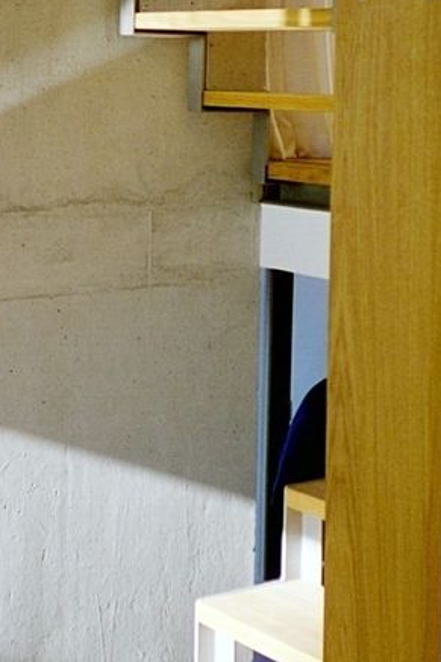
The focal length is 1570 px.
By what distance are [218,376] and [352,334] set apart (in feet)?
8.37

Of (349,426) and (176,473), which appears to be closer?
(349,426)

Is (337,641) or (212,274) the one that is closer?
(337,641)

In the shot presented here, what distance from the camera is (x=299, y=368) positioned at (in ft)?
17.7

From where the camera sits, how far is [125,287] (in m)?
4.72

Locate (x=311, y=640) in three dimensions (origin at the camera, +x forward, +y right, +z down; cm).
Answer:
(352, 20, 68)

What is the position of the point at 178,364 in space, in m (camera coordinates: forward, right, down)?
(4.91, -0.13, 0.10)

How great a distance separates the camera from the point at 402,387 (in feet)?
7.91

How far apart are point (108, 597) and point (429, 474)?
260 centimetres

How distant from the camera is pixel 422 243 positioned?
235cm

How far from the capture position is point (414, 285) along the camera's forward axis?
2370 mm

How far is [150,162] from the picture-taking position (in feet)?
15.5

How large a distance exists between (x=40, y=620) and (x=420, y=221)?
265cm

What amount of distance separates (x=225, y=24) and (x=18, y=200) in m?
0.87

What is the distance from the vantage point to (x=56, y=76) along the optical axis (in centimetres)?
444

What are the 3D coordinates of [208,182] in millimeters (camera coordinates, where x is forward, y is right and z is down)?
(4872, -37, -462)

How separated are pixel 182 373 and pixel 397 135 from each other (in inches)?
103

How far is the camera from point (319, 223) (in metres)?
4.82

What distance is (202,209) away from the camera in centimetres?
487

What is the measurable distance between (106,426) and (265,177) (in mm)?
947

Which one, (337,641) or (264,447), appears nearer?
(337,641)
